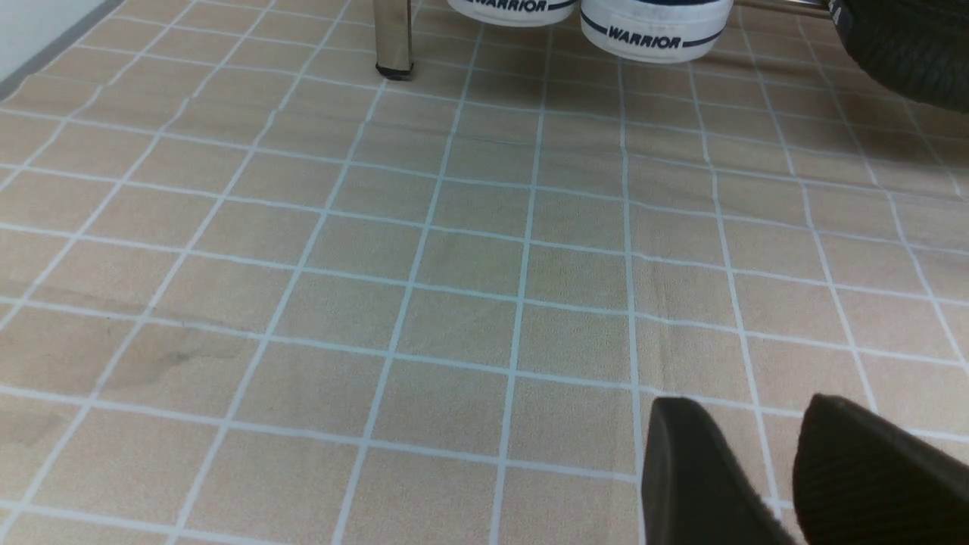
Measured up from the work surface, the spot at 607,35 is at three inches.
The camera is eight inches above the work surface.
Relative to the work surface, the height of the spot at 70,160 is zero inches.
